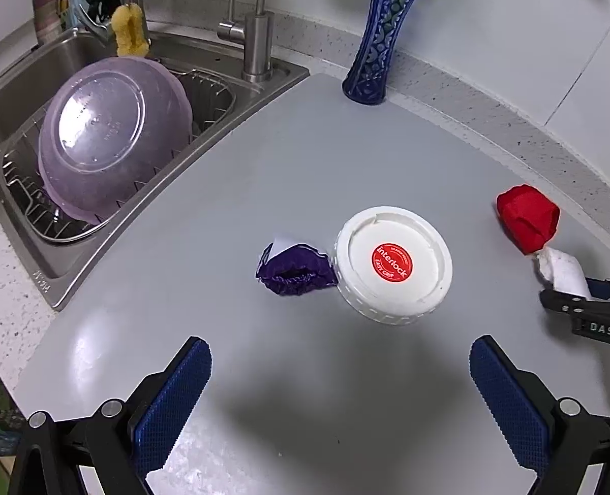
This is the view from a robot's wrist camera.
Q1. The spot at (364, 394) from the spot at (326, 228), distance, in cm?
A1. 13.2

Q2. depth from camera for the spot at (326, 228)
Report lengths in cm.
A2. 25.2

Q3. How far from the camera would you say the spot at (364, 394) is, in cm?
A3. 18.8

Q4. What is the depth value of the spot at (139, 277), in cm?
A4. 21.4

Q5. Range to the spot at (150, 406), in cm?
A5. 7.1

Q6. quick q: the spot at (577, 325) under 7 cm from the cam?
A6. no

